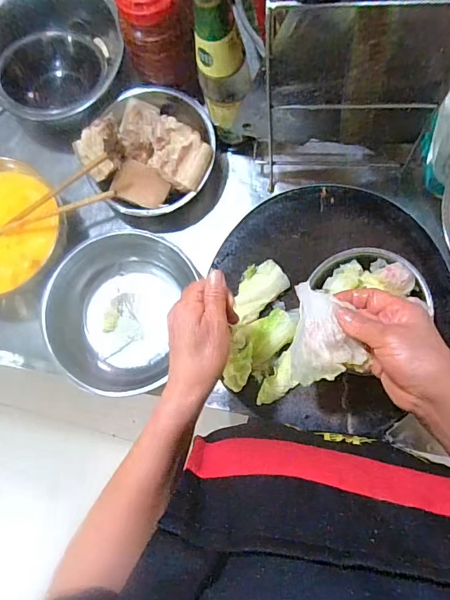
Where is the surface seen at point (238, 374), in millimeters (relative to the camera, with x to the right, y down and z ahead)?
(17, 93, 509)

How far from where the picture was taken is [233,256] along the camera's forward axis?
57.0 centimetres

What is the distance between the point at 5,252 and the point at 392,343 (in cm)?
51.9

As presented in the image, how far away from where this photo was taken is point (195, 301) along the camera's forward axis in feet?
1.295

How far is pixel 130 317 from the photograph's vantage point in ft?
1.969

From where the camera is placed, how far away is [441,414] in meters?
0.324

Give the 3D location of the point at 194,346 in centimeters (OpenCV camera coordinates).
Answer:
(-2.7, 4.2, 37.3)

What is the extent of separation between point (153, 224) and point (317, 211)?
0.249 m

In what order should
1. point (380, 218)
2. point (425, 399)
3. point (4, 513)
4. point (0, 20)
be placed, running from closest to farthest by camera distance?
point (425, 399) → point (380, 218) → point (0, 20) → point (4, 513)

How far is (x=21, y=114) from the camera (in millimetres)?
640

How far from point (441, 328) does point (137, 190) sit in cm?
44.7

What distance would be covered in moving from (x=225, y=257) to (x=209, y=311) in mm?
194

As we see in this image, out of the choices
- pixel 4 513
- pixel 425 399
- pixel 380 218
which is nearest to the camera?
pixel 425 399

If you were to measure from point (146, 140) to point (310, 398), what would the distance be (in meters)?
0.402

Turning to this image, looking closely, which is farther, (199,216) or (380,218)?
(199,216)

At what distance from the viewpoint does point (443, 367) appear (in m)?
0.325

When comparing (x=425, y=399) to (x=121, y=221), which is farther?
(x=121, y=221)

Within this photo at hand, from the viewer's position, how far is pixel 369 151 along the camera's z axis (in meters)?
0.619

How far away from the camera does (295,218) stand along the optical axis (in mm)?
567

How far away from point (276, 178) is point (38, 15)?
0.395 metres

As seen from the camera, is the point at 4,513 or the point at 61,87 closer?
the point at 61,87

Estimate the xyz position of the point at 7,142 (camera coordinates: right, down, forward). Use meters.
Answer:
(-0.339, -0.240, 0.702)

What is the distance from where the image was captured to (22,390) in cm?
146.1
